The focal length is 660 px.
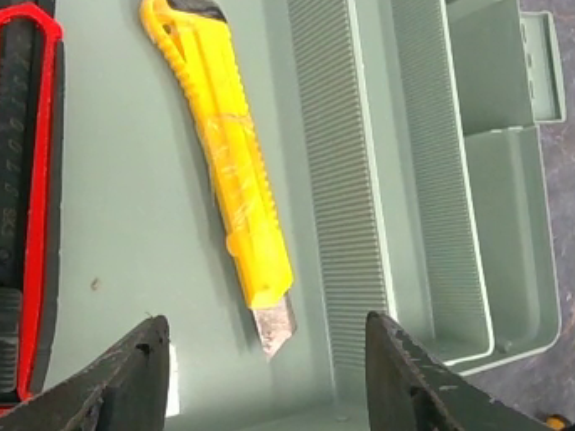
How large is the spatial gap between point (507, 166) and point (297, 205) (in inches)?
11.11

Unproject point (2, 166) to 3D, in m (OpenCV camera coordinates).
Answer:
(-0.091, -0.015, 0.207)

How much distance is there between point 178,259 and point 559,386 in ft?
1.734

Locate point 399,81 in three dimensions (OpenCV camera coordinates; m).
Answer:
(0.067, -0.080, 0.401)

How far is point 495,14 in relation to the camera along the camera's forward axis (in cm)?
50.7

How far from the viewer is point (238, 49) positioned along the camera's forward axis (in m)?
0.271

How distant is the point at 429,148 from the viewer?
389 millimetres

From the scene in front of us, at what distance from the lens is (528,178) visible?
1.632 feet

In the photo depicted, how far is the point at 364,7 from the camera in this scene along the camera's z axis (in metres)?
0.393

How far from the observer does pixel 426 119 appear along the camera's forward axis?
1.278 feet

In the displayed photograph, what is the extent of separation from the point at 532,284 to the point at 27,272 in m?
0.398

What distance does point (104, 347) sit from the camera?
0.230 m

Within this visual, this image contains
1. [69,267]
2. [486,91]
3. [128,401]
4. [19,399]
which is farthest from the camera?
[486,91]

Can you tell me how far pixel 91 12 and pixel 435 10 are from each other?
0.210m

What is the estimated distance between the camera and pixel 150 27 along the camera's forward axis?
0.247 meters

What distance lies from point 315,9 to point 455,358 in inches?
7.84

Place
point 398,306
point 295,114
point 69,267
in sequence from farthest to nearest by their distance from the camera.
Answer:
1. point 398,306
2. point 295,114
3. point 69,267

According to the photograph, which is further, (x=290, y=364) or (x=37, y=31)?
(x=290, y=364)

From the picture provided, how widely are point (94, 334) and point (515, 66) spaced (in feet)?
1.280

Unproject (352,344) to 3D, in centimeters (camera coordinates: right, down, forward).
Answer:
(2.7, 5.3, 26.9)

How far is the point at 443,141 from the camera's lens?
0.379m

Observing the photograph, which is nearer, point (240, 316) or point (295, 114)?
point (240, 316)

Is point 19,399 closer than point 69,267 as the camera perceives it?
Yes
